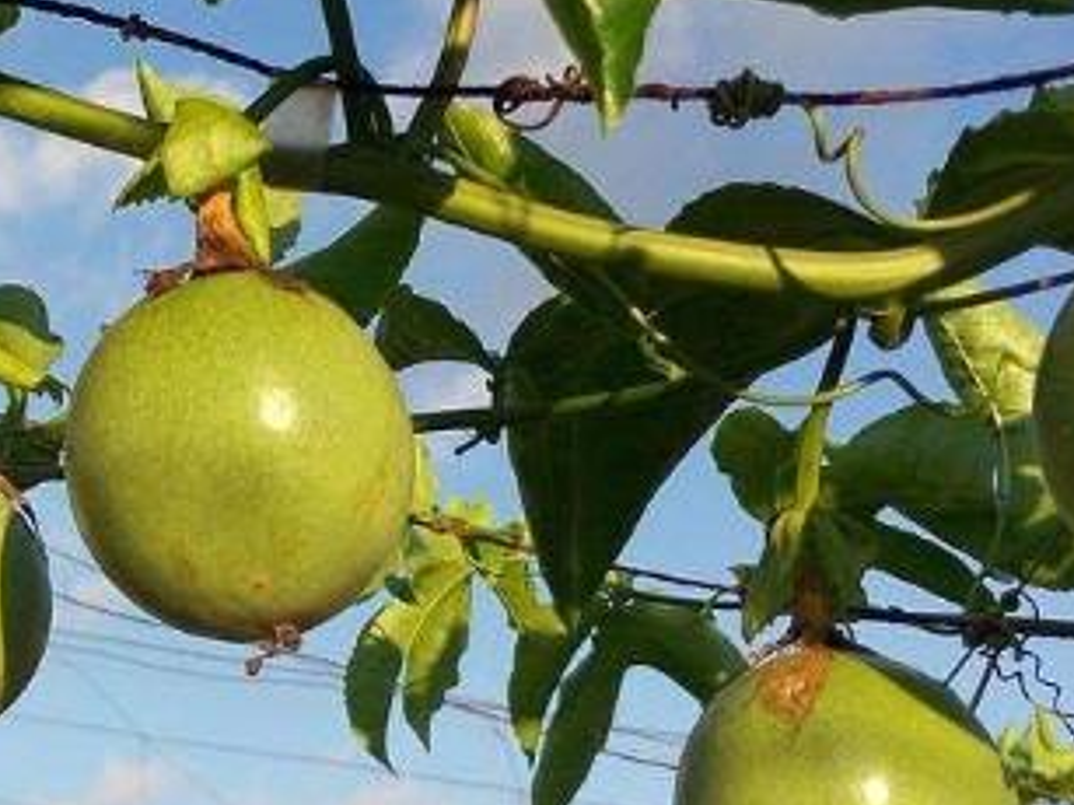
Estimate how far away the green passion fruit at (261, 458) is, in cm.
34.2
